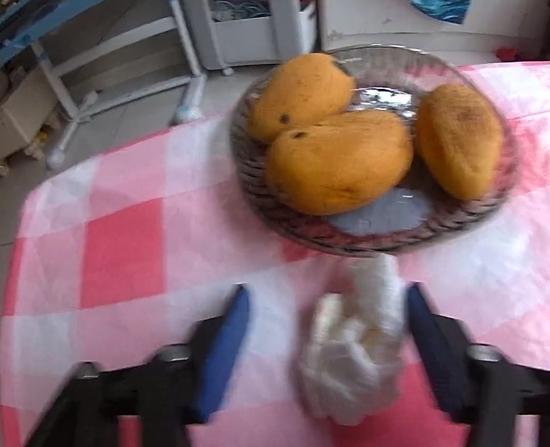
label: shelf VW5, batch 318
For this image, is the camera closer to the crumpled white tissue at 353,355 or not, when compared with the table at 119,256? Answer yes or no.
yes
Can you tell how far the surface at 74,242 is from the camera in cm? A rough figure will do. Digits only.
16
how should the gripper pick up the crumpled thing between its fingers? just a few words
pinch it lightly, without tearing it
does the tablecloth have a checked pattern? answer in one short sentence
yes, the tablecloth is checked.
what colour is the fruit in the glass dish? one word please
yellow
depth from camera for the plate at 498,204
[cm] A rough figure will do. Digits only.
12
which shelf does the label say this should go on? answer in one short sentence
it should go on shelf VW5.
